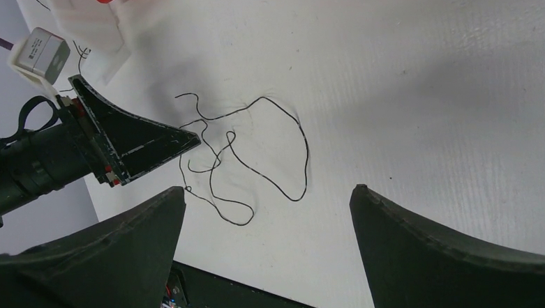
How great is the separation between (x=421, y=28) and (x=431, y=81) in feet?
0.117

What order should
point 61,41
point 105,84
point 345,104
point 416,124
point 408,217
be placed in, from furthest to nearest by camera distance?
point 105,84 > point 61,41 > point 345,104 > point 416,124 > point 408,217

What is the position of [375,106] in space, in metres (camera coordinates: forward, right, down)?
(0.234, 0.080, -0.037)

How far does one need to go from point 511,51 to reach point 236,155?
0.855 ft

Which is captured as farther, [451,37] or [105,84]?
[105,84]

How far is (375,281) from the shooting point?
11.6 centimetres

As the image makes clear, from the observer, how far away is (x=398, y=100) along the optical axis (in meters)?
0.222

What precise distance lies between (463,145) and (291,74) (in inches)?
5.84

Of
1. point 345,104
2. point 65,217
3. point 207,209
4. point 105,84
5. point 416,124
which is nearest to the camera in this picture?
point 416,124

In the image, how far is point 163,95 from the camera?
0.410 m

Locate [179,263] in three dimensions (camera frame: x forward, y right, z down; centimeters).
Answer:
(52.5, -16.4, 19.1)

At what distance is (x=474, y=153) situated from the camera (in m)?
0.202

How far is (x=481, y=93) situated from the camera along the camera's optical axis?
0.625ft

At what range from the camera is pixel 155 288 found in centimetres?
11.0

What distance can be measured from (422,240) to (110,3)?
19.94 inches

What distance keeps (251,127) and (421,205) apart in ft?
0.586

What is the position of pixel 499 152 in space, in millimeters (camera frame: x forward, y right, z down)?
(193, 146, -1)

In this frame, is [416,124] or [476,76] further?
[416,124]

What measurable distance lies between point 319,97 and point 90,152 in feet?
0.708

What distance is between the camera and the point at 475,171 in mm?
205

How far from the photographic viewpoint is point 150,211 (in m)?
0.105

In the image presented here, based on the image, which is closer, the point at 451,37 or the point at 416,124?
the point at 451,37

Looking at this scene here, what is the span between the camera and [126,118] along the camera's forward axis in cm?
27.1
